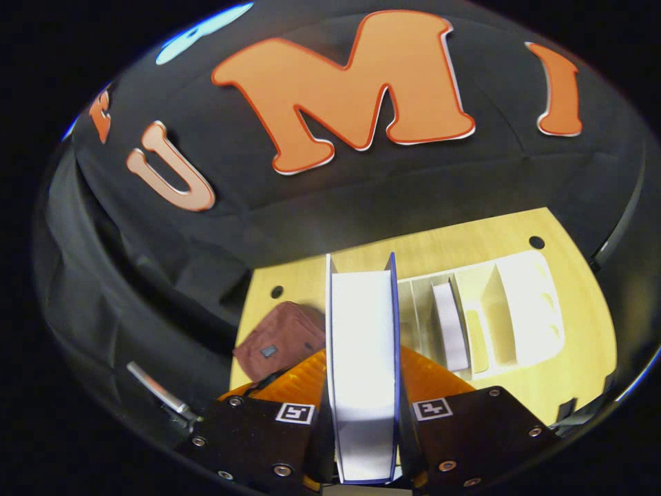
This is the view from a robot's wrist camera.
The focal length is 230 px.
Out of the spot at pixel column 516, row 150 and the spot at pixel column 404, row 238, the one further from the camera is the spot at pixel column 404, row 238.
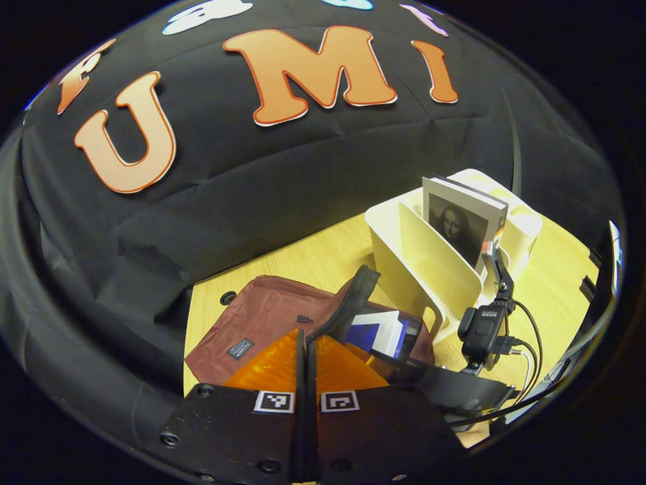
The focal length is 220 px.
Out of the spot at pixel column 307, row 275 and the spot at pixel column 219, row 137, the one further from the camera is the spot at pixel column 307, row 275.
